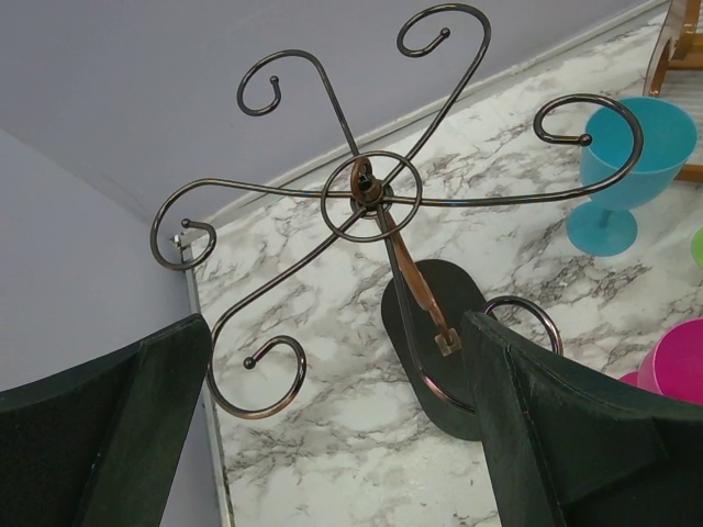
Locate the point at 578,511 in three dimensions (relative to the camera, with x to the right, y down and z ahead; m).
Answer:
(0.040, 0.043, 0.076)

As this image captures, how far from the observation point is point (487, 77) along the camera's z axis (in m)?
0.656

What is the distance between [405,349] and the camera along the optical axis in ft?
1.636

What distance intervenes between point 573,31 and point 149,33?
58.2 cm

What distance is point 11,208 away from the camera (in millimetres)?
454

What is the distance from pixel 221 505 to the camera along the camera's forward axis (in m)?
0.517

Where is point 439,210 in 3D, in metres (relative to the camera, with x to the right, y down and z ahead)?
(0.114, -0.080, 0.583)

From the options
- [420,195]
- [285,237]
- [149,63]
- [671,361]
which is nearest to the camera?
[420,195]

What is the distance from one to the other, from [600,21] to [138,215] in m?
0.758

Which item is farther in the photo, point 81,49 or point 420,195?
point 81,49

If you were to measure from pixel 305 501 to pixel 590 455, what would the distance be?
0.483 m

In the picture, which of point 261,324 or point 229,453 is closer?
point 229,453

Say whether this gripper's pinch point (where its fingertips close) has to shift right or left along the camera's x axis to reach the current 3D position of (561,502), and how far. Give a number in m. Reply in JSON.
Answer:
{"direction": "right", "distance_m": 0.046}

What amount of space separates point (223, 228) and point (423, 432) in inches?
17.07

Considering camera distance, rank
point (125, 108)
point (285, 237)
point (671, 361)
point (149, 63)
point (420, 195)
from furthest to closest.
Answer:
1. point (285, 237)
2. point (125, 108)
3. point (149, 63)
4. point (671, 361)
5. point (420, 195)

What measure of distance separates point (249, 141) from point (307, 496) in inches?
18.81

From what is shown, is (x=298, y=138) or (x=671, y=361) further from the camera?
(x=298, y=138)

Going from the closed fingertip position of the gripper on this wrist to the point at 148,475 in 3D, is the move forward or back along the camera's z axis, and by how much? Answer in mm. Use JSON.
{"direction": "back", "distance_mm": 45}

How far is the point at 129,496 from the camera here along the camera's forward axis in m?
0.095

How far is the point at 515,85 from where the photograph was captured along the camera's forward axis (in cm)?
63.2

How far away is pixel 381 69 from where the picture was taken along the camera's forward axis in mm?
596

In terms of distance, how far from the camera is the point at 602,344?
45.7 centimetres

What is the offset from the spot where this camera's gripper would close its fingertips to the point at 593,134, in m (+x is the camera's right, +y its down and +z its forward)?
(0.227, -0.143, 0.244)

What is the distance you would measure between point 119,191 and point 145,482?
62.3 centimetres

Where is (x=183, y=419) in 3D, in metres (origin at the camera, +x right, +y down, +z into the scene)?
(-0.050, 0.044, 0.125)

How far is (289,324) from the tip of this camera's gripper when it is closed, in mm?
444

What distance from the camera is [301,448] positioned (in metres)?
0.509
